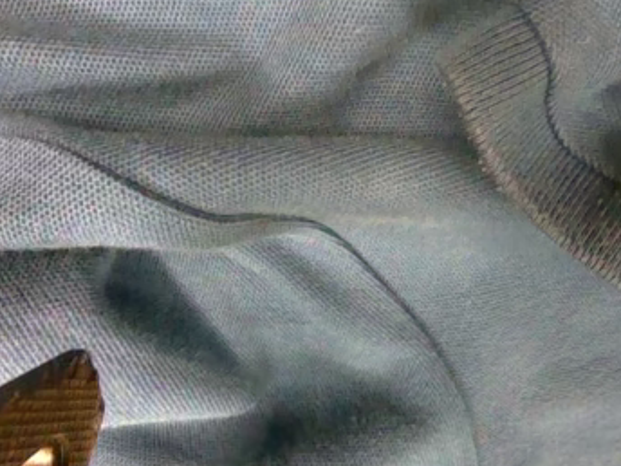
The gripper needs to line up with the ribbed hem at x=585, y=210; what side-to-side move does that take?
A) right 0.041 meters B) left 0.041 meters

A

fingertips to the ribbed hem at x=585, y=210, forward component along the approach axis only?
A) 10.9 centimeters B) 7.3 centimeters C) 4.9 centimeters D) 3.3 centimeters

D

